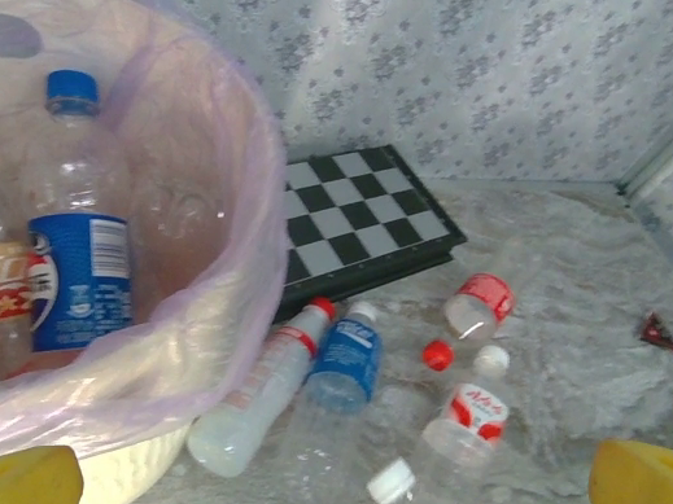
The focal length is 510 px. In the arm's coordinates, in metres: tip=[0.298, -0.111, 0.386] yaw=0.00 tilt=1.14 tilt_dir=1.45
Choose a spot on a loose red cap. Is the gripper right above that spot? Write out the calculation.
Loose red cap: pixel (437, 354)
Where the gripper would land: below the image
Offset right in the image ≈ 0.198 m
Offset up in the image ≈ 0.238 m
Image right, in the arm's axes = (cos(yaw), sin(yaw)) = (cos(0.00), sin(0.00)) = (1.000, 0.000)
Image up, in the arm's axes = (-sin(yaw), cos(yaw)) = (0.000, 1.000)
Move = offset right × image right + offset up × image up = 0.198 × (1.000, 0.000) + 0.238 × (0.000, 1.000) = (0.198, 0.238) m
New position = tip + move = (0.298, -0.111) + (0.198, 0.238) = (0.496, 0.127) m
Length of the move = √(0.198² + 0.238²) = 0.310 m
Lined up (within 0.02 m)? 0.310 ≥ 0.02, so no
